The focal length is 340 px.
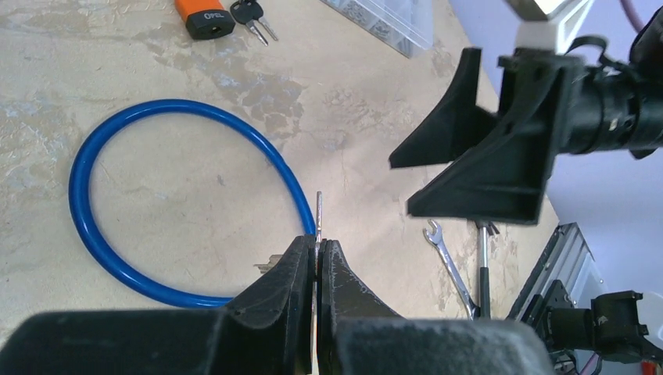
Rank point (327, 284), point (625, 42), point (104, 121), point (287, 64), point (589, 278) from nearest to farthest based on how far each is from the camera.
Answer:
point (327, 284)
point (104, 121)
point (287, 64)
point (625, 42)
point (589, 278)

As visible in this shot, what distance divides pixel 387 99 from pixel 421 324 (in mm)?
485

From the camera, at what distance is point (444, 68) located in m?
0.615

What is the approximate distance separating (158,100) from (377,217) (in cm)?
26.7

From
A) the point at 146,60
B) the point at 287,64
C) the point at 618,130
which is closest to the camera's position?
the point at 618,130

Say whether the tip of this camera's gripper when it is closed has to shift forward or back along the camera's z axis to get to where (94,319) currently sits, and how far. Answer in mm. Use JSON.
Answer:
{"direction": "back", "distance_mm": 115}

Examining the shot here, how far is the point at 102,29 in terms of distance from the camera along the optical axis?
28.9 centimetres

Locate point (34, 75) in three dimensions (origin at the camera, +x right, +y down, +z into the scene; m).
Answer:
(-0.229, -0.087, 0.252)

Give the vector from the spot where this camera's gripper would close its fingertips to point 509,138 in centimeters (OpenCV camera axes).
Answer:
(11.1, -5.5, 5.2)

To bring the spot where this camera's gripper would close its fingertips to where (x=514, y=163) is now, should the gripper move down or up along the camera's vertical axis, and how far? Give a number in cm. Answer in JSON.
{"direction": "up", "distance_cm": 4.1}

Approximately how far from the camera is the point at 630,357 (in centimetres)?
44.8

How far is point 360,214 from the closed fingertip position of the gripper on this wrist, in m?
0.257

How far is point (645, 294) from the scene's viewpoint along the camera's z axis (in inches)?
18.37

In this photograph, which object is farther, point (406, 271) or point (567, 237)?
point (567, 237)

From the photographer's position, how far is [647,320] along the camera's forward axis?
442mm

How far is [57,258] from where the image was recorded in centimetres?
23.2

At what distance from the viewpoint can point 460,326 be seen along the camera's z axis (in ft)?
0.107

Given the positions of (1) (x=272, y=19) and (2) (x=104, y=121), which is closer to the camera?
(2) (x=104, y=121)

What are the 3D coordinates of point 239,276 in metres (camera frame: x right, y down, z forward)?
(-0.087, 0.077, 0.301)

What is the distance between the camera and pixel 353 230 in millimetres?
390

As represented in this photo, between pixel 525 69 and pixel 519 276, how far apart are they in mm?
484

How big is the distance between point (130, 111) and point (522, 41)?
11.95 inches

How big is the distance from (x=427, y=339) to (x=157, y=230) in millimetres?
287

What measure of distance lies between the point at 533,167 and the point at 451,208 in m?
0.055

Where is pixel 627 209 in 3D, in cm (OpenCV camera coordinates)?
(59.2, 3.9, 67.7)

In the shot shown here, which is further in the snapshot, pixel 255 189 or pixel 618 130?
pixel 255 189

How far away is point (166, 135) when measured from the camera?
0.297 meters
